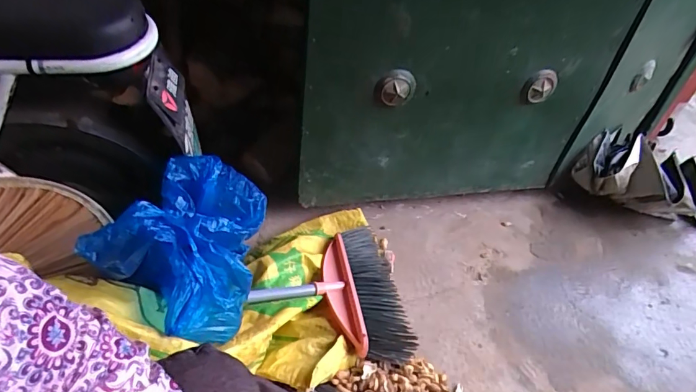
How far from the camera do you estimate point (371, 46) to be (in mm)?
964

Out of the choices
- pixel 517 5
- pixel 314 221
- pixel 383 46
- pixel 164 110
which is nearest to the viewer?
pixel 164 110

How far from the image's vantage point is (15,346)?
225mm

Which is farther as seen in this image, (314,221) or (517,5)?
(314,221)

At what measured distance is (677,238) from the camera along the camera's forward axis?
1134 millimetres

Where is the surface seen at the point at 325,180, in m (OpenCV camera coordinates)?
(-0.057, -0.040, 1.063)

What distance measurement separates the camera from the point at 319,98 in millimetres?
896

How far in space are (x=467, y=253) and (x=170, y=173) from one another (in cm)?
71.9

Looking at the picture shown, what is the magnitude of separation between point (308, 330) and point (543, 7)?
74.5 cm

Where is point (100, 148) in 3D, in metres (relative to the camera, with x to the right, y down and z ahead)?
(-0.452, -0.087, 0.772)

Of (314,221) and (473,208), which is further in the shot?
(473,208)

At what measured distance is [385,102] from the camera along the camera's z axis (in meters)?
0.958

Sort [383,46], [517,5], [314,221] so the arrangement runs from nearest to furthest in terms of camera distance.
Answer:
[517,5]
[383,46]
[314,221]

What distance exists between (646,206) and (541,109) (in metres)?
0.424

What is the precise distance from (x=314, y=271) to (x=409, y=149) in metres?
0.397

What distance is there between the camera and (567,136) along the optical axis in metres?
1.061

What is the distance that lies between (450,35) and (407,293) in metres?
0.551

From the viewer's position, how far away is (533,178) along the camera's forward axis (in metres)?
1.174

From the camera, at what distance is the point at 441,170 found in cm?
109.4

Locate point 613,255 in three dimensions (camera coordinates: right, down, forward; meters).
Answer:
(0.676, 0.153, 1.079)

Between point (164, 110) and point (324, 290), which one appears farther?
point (324, 290)

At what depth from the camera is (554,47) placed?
2.894ft

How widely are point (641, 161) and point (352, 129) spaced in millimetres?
715
